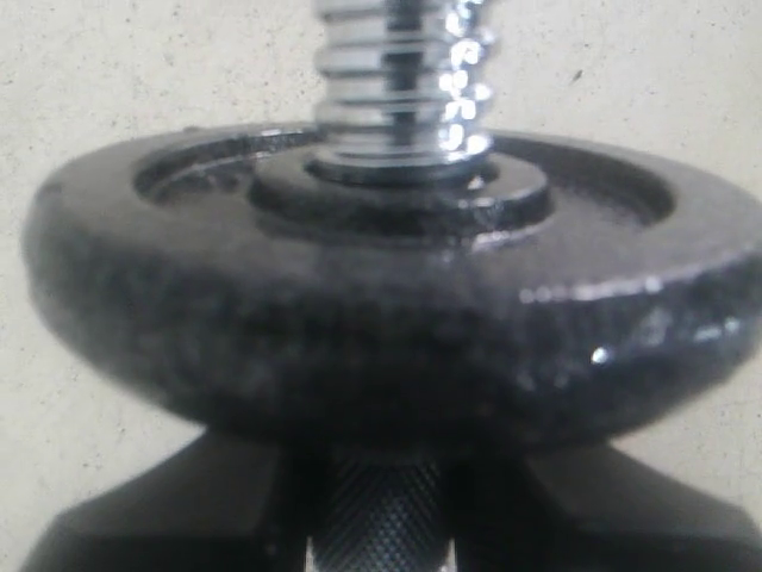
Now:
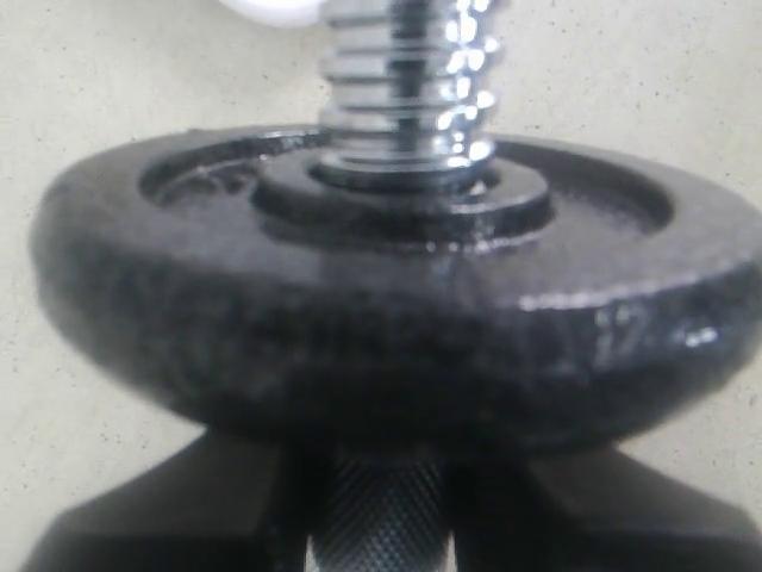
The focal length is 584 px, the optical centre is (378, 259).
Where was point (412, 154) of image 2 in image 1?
moved
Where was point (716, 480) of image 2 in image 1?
[720, 415]
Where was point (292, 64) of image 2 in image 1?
out of view
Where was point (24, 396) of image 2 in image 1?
out of view
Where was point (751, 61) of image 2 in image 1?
out of view
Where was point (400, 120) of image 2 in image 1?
moved
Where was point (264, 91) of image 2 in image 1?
out of view
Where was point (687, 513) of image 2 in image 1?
on the gripper
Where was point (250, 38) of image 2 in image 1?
out of view
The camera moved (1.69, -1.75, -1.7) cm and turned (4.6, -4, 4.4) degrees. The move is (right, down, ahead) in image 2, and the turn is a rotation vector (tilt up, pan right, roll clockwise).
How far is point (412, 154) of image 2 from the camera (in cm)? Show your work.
In image 1: it moved, so can't triangulate
Estimated depth ≈ 9.0 cm
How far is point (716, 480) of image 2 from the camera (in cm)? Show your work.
In image 1: (720, 415)
Lens distortion: small
Without the rotation = (720, 415) rotated by (-4.6, 4, -4.4) degrees = (800, 444)
Parallax in x = 800 - 716 = 84 px
Pixels from centre = 800 - 378 = 422 px
Depth = (focal length × move right - pixels from centre × move ahead) / parallax = (584 × 1.69 - 422 × (-1.7)) / 84 = (986.96 - (-717.4)) / 84 = 1704.36 / 84 = 20.3 cm
